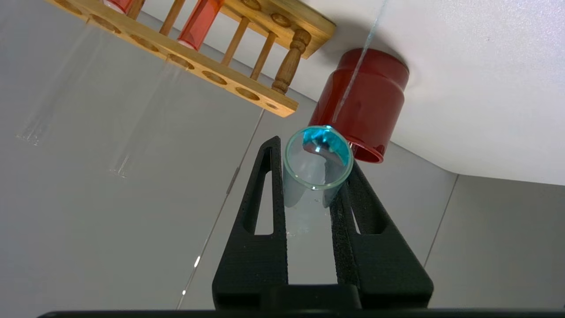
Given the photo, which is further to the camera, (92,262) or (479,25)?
(92,262)

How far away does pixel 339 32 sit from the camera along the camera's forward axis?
25.6 cm

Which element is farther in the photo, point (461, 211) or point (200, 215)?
point (461, 211)

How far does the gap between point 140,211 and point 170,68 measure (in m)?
0.21

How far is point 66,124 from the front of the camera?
38.1 centimetres

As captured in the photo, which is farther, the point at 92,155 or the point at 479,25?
the point at 92,155

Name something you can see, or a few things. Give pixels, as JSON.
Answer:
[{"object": "tube", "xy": [309, 186]}]

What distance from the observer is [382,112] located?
0.830 feet

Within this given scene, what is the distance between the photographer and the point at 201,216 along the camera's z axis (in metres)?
0.43

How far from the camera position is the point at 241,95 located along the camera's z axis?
25.2cm

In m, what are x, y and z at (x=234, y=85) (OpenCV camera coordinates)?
(-0.037, -0.058, 0.233)

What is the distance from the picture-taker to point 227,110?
0.44 m

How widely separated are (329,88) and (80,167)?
350 millimetres

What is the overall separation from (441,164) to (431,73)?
333 millimetres

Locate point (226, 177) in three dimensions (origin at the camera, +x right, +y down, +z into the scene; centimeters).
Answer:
(-8.2, 3.2, 44.3)

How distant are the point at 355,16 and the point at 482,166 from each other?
366 mm

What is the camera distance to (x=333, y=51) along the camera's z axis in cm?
29.4

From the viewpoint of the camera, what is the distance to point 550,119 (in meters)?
0.25
